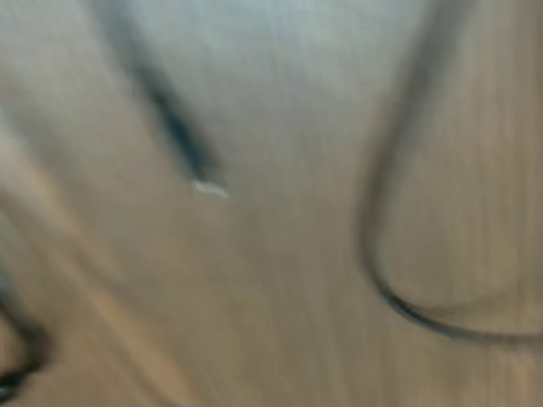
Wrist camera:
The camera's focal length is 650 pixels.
(1) So which is further, the spot at (483,349) or the spot at (229,39)?
Solution: The spot at (483,349).
(2) What's the range from the camera to the spot at (239,267)? Use millimetres.
Solution: 244 mm.
(3) Tell me the distance from the camera to the spot at (325,153). Use millimetres.
Solution: 220 mm.
